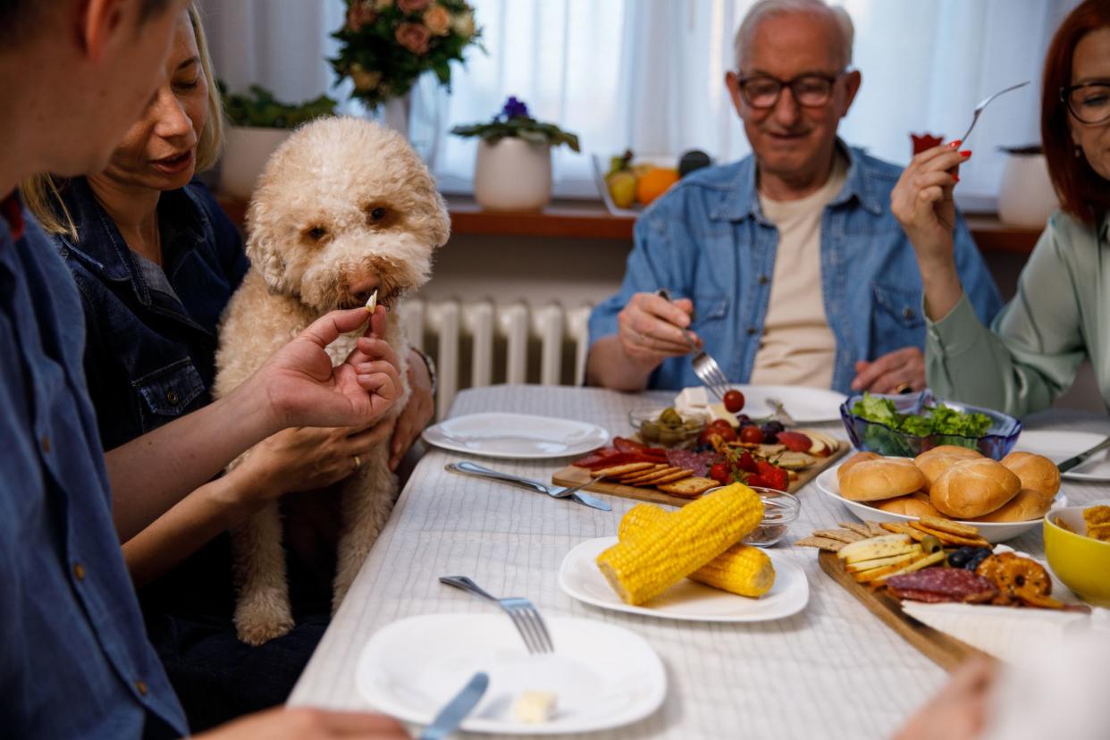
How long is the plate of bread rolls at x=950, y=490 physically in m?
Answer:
At its longest, the plate of bread rolls at x=950, y=490 measures roughly 0.26 m.
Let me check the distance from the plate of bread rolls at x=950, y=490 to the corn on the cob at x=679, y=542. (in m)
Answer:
As the crow flies, the plate of bread rolls at x=950, y=490 to the corn on the cob at x=679, y=542 is 0.34 m.
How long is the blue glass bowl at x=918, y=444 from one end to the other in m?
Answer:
The real-world length of the blue glass bowl at x=918, y=444 comes to approximately 0.21 m.
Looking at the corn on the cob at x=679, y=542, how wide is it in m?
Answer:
To fit around the corn on the cob at x=679, y=542, the fingers should spread 0.06 m.
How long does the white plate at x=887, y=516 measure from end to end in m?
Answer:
Tip to tip, the white plate at x=887, y=516 measures about 0.24 m.
